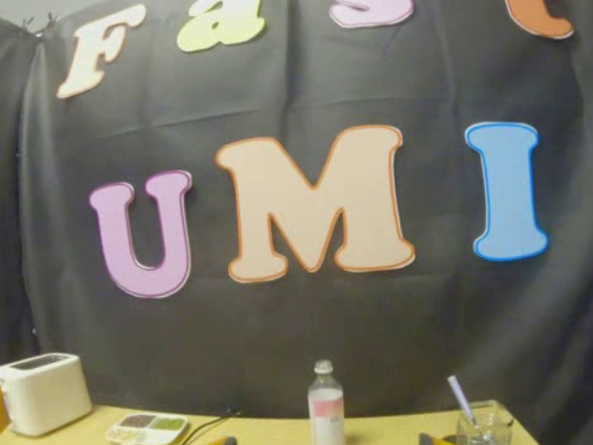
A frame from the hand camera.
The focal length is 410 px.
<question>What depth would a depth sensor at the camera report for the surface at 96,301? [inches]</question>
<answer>It's roughly 34.4 inches from the lens.</answer>
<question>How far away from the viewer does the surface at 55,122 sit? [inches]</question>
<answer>That's 37.0 inches.</answer>
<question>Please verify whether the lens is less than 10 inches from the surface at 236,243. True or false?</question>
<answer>false</answer>
